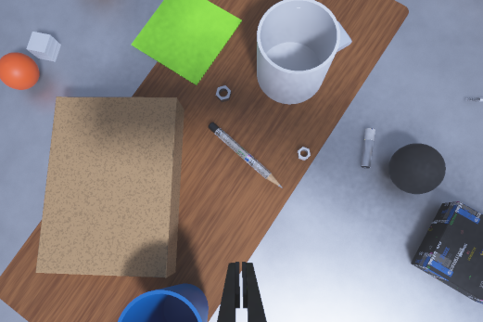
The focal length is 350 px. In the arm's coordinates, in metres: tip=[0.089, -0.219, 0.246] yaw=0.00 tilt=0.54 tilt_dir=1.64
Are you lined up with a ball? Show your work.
Ball: at (416, 168)
Where the gripper would land: (249, 243)
Error right in the picture: about 0.164 m
Error up in the picture: about 0.071 m
Picture right, in the arm's axes = (cos(yaw), sin(yaw)) = (cos(0.00), sin(0.00)) = (1.000, 0.000)
Picture up, in the arm's axes = (-sin(yaw), cos(yaw)) = (0.000, 1.000)
Move = error right * picture right + error up * picture up = 0.164 * (1.000, 0.000) + 0.071 * (0.000, 1.000) = (0.164, 0.071) m
New position = tip + move = (0.089, -0.219) + (0.164, 0.071) = (0.253, -0.148) m
Length of the move = sqrt(0.164^2 + 0.071^2) = 0.179 m
Lined up (within 0.02 m)? 0.179 >= 0.02, so no
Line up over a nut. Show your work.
Nut: at (305, 149)
Where the gripper would land: (249, 243)
Error right in the picture: about 0.065 m
Error up in the picture: about 0.102 m
Picture right, in the arm's axes = (cos(yaw), sin(yaw)) = (cos(0.00), sin(0.00)) = (1.000, 0.000)
Picture up, in the arm's axes = (-sin(yaw), cos(yaw)) = (0.000, 1.000)
Move = error right * picture right + error up * picture up = 0.065 * (1.000, 0.000) + 0.102 * (0.000, 1.000) = (0.065, 0.102) m
New position = tip + move = (0.089, -0.219) + (0.065, 0.102) = (0.154, -0.117) m
Length of the move = sqrt(0.065^2 + 0.102^2) = 0.121 m
Lined up to begin with (within 0.02 m)? 0.121 >= 0.02, so no
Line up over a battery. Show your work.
Battery: at (367, 148)
Where the gripper would land: (249, 243)
Error right in the picture: about 0.133 m
Error up in the picture: about 0.101 m
Picture right, in the arm's axes = (cos(yaw), sin(yaw)) = (cos(0.00), sin(0.00)) = (1.000, 0.000)
Picture up, in the arm's axes = (-sin(yaw), cos(yaw)) = (0.000, 1.000)
Move = error right * picture right + error up * picture up = 0.133 * (1.000, 0.000) + 0.101 * (0.000, 1.000) = (0.133, 0.101) m
New position = tip + move = (0.089, -0.219) + (0.133, 0.101) = (0.222, -0.118) m
Length of the move = sqrt(0.133^2 + 0.101^2) = 0.167 m
Lined up to begin with (within 0.02 m)? 0.167 >= 0.02, so no
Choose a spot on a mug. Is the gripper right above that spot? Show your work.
Mug: at (295, 47)
Where the gripper would land: (249, 243)
Error right in the picture: about 0.060 m
Error up in the picture: about 0.227 m
Picture right, in the arm's axes = (cos(yaw), sin(yaw)) = (cos(0.00), sin(0.00)) = (1.000, 0.000)
Picture up, in the arm's axes = (-sin(yaw), cos(yaw)) = (0.000, 1.000)
Move = error right * picture right + error up * picture up = 0.060 * (1.000, 0.000) + 0.227 * (0.000, 1.000) = (0.060, 0.227) m
New position = tip + move = (0.089, -0.219) + (0.060, 0.227) = (0.149, 0.008) m
Length of the move = sqrt(0.060^2 + 0.227^2) = 0.235 m
Lined up (within 0.02 m)? 0.235 >= 0.02, so no
